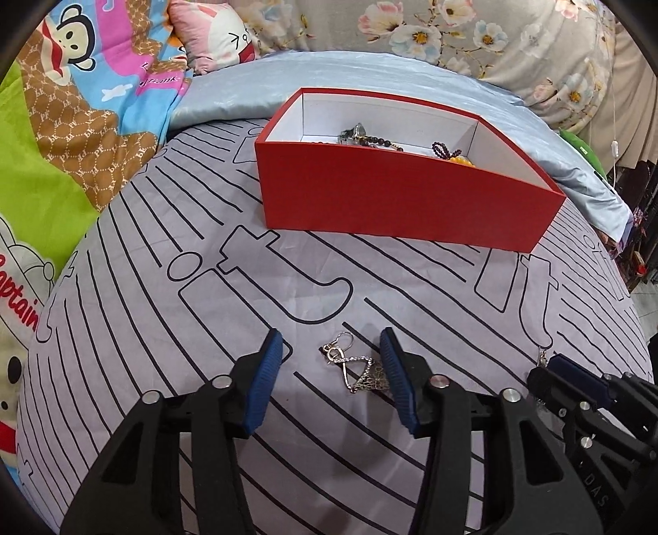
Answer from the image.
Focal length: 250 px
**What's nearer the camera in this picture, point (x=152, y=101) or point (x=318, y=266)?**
Point (x=318, y=266)

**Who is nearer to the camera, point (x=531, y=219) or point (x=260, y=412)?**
Point (x=260, y=412)

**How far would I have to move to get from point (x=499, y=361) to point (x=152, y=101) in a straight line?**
54.9 cm

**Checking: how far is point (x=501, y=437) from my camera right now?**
4.8 cm

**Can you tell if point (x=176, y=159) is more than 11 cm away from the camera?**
Yep

